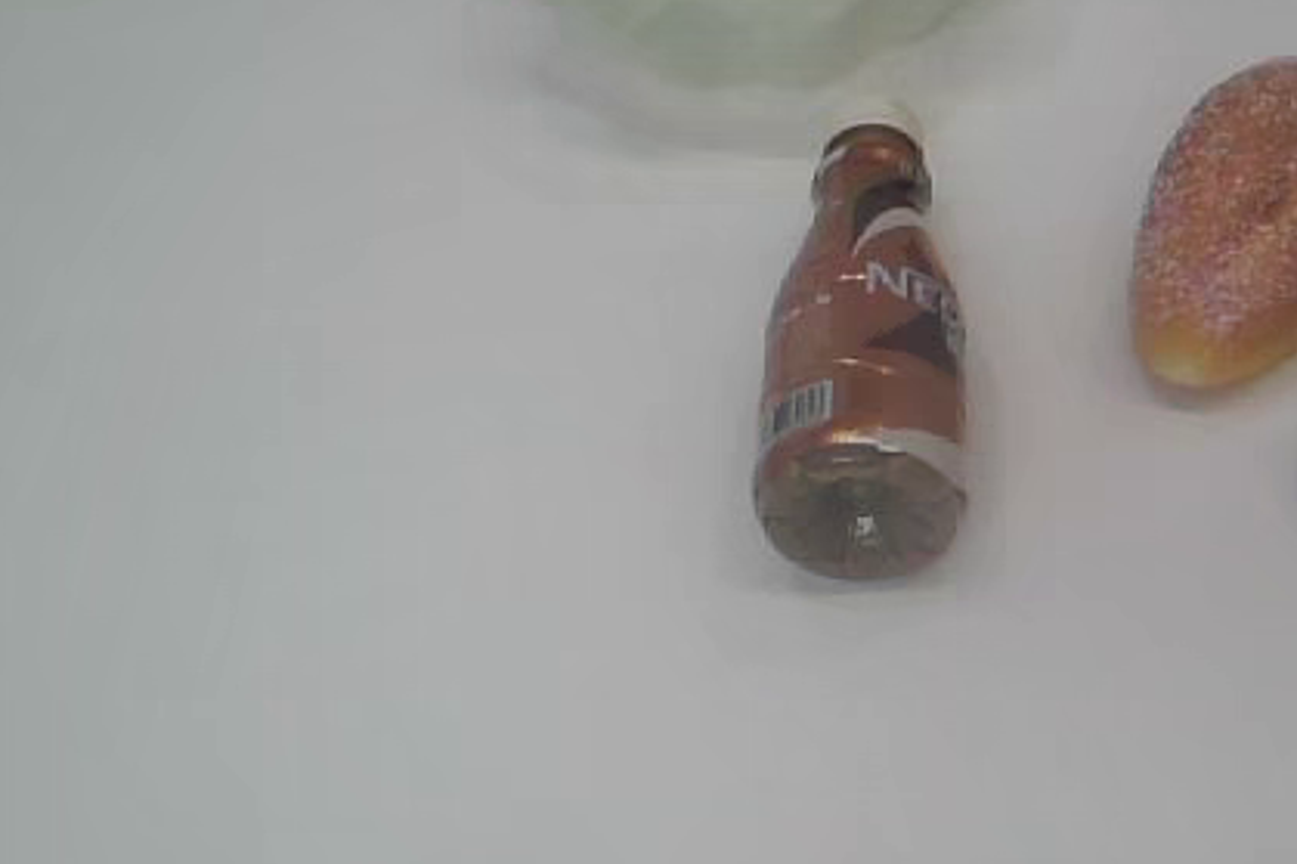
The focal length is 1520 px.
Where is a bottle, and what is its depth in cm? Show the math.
Location: (862, 497)
Endpoints: (769, 345), (961, 345)
Apparent size = 961 - 769 = 192 px
Physical size: about 5.3 cm
Depth = focal length * physical size / apparent size = 1520 * 5.3 / 192 = 42.0 cm
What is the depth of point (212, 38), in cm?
64.0
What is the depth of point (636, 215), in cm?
53.6
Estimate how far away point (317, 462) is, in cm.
48.8
